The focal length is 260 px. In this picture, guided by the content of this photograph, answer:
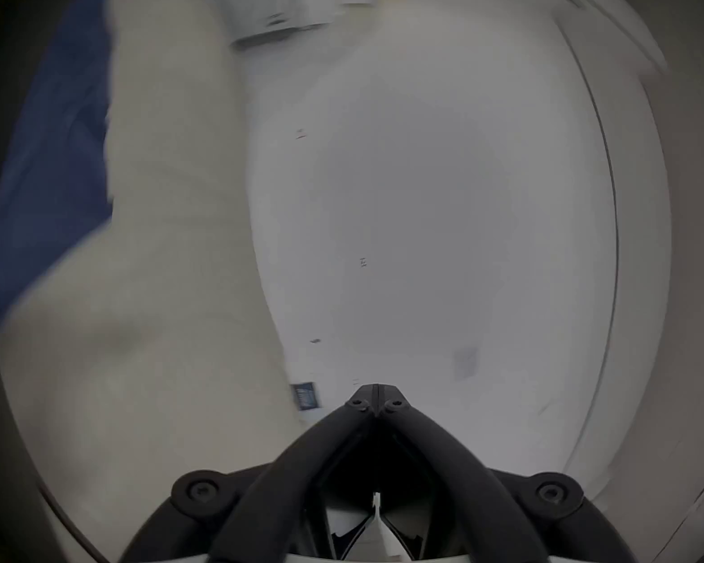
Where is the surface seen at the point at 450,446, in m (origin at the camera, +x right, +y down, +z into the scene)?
(0.028, 0.049, 0.061)

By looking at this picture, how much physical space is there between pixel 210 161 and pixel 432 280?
1.07 metres

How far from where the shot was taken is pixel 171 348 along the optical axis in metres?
0.40

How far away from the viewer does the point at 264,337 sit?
1.08 metres

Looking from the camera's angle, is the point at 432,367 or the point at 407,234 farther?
the point at 432,367

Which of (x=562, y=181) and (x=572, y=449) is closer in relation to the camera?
(x=562, y=181)

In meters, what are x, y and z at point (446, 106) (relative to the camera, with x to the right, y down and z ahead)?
(0.473, -0.918, 1.060)

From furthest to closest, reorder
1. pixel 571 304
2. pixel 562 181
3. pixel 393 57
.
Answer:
pixel 571 304, pixel 562 181, pixel 393 57

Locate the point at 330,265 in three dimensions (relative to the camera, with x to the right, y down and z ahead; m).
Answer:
(-0.097, -0.073, 1.156)

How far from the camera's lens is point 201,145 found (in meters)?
0.54

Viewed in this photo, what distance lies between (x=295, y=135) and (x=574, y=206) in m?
1.80

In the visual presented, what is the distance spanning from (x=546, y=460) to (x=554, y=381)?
51.42 inches

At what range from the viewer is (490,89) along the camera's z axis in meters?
1.05

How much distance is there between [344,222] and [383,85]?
737mm

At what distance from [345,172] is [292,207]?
28.3cm

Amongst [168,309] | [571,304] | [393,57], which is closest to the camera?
[168,309]

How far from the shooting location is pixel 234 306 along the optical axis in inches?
30.79

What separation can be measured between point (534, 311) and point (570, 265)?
458 millimetres

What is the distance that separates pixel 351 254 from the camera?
3.796 feet

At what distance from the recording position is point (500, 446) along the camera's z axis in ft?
5.05

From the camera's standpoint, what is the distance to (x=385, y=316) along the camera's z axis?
122.9 centimetres

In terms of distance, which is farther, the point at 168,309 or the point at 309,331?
the point at 309,331

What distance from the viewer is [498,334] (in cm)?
132.6
